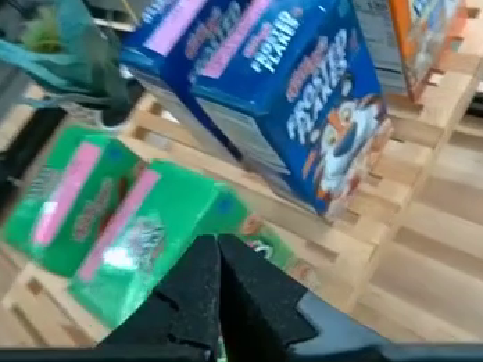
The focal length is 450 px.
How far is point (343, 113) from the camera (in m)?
0.231
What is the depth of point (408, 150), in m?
0.271
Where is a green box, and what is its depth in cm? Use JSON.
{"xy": [83, 179], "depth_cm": 22.2}
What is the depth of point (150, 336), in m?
0.060
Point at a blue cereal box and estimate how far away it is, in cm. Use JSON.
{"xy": [287, 92], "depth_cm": 19.4}
